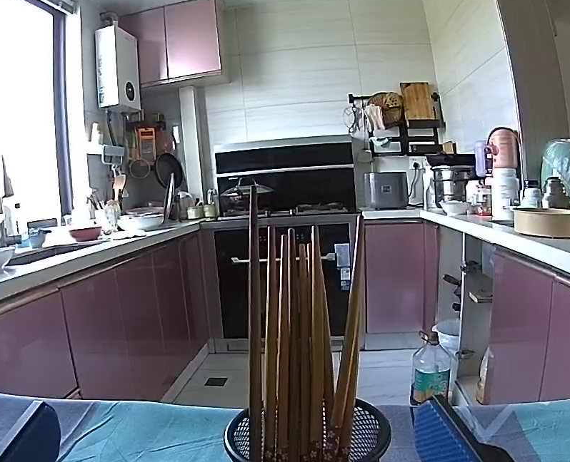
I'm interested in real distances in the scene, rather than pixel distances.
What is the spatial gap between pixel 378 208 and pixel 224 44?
56.41 inches

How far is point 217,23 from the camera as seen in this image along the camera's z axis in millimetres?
2577

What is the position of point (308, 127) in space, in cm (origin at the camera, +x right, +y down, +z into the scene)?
(16.1, -68.8, 285.2)

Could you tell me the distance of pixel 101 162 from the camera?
234.5cm

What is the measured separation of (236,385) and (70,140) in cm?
163.1

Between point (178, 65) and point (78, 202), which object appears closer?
point (78, 202)

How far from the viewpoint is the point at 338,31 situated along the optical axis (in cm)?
276.4

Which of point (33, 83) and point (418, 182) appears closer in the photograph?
point (33, 83)

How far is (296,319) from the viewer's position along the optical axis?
26.9 centimetres

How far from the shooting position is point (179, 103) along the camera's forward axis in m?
2.88

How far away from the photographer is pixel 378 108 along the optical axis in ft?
8.94

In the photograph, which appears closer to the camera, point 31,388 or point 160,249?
point 31,388

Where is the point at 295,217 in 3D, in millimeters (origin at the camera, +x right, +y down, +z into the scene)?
(56, -75, 2378)

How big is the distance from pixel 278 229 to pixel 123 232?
822 mm

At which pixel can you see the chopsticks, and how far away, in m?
(299, 331), 0.265 m

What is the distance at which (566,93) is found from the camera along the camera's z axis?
1568mm

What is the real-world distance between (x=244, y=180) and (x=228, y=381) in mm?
1264

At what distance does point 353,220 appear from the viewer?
2.33 m
